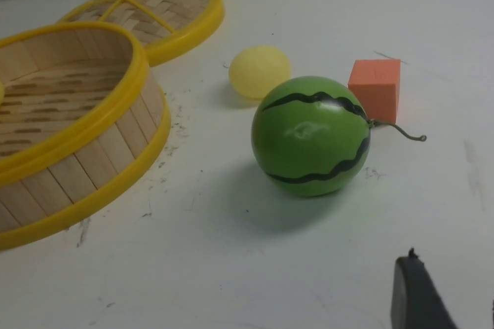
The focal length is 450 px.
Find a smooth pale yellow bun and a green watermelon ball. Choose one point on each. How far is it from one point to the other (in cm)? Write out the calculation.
Smooth pale yellow bun: at (259, 70), depth ≈ 37.9 cm
Green watermelon ball: at (310, 123), depth ≈ 25.5 cm
Offset across the image ≈ 7.0 cm
Depth offset = 37.9 − 25.5 = 12.4 cm
Straight-line distance = √(offset across the image² + depth offset²) = √(7.0² + 12.4²) = 14.2 cm
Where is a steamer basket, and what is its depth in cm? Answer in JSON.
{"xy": [66, 145], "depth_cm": 29.5}
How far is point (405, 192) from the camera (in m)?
0.293
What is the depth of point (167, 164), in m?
0.357
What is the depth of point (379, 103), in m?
0.336
